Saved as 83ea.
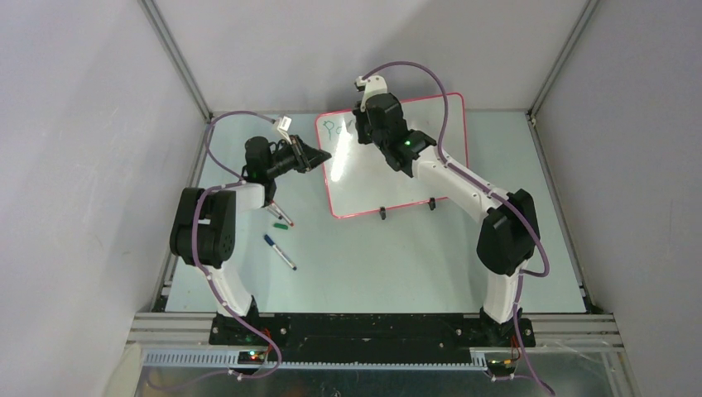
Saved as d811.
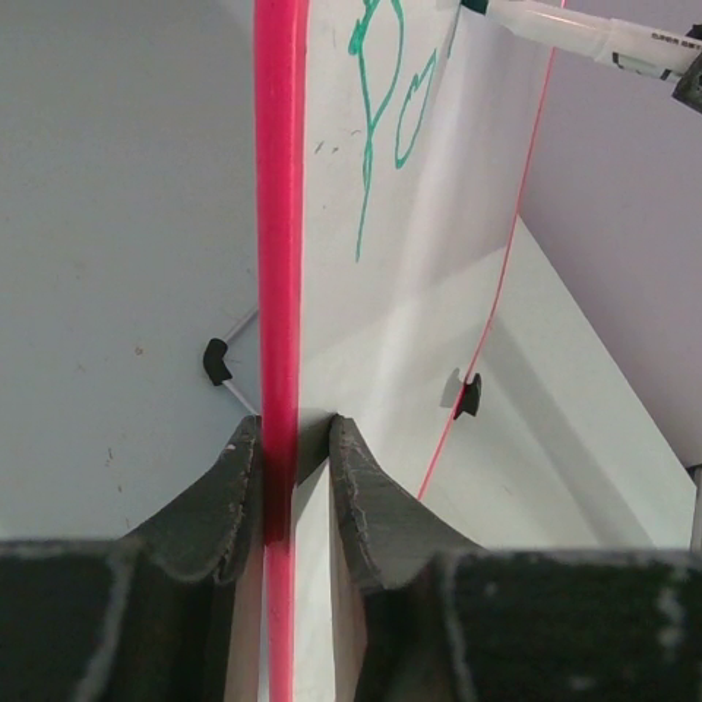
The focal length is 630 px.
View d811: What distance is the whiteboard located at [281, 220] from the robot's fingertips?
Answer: 6.6 cm.
